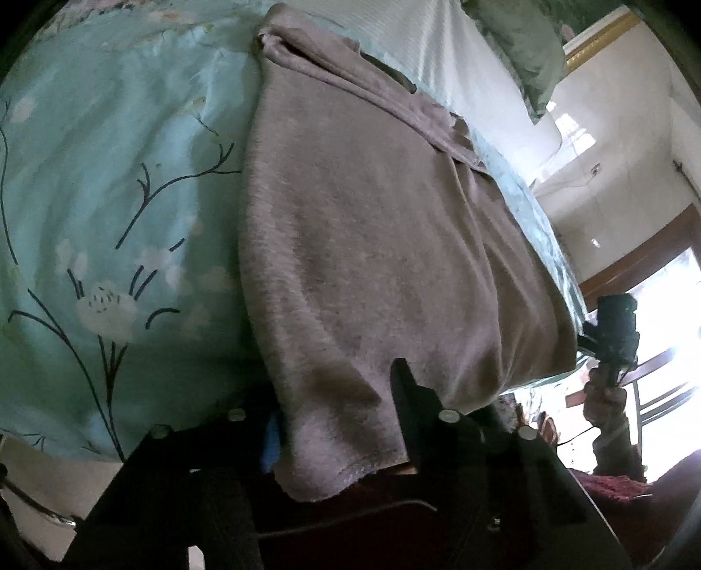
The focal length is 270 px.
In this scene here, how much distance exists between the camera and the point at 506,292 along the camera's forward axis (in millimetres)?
249

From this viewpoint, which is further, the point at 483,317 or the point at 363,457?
the point at 483,317

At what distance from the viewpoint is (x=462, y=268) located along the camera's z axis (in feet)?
0.643

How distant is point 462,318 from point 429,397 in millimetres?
104

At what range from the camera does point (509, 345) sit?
217 mm

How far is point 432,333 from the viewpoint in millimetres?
150

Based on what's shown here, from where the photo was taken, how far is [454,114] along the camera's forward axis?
1.607ft

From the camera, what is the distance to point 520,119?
0.628 meters

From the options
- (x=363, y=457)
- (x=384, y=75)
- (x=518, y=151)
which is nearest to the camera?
(x=363, y=457)

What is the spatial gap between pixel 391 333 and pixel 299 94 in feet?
0.673

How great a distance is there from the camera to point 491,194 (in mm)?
390

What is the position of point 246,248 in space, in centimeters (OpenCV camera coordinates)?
(-3.8, -1.8, 9.9)

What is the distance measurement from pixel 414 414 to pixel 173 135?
15.1 centimetres

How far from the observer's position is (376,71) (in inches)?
13.57

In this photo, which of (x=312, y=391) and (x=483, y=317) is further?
(x=483, y=317)

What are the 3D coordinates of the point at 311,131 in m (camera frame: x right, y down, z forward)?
(-0.023, -0.112, 0.163)

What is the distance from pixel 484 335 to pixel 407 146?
211 mm
